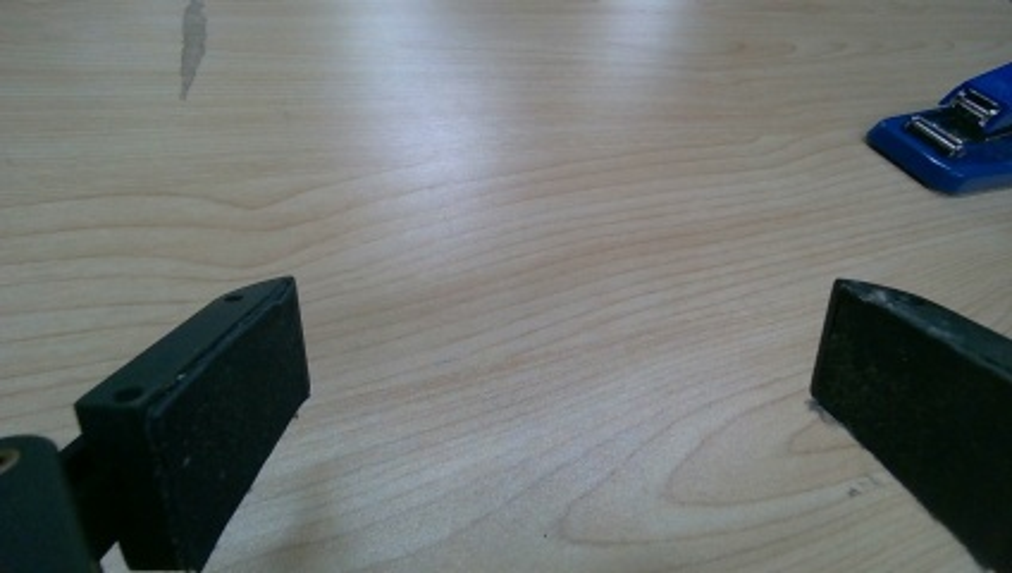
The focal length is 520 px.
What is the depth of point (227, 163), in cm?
17.2
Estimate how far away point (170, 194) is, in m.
0.16
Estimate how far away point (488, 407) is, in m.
0.13
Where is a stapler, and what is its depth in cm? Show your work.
Pixel: (955, 132)
Edges: (940, 106), (978, 188)
Apparent span = sqrt((978 - 940)^2 + (188 - 106)^2) = 90 px
Actual span ≈ 4.3 cm
Depth = focal length * actual span / apparent span = 520 * 4.3 / 90 = 24.8 cm
